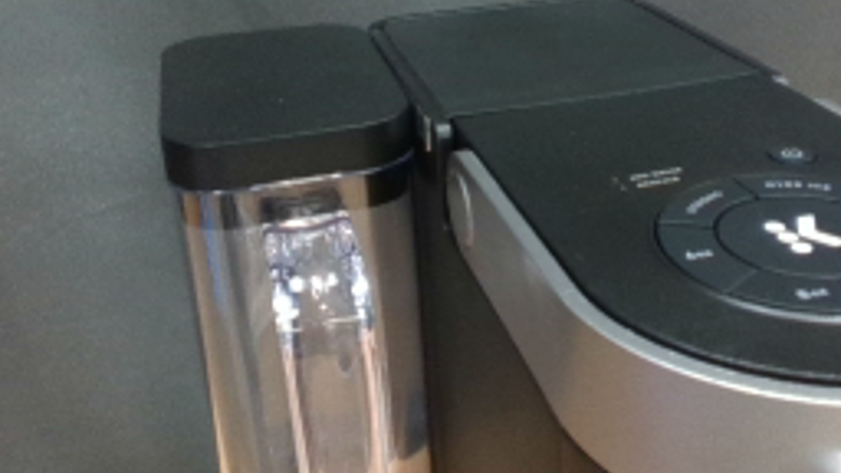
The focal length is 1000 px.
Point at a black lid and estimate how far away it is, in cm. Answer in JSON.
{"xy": [290, 103], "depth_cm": 32.3}
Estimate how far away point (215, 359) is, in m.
0.329
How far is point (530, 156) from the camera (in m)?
0.276
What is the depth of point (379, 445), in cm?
30.3
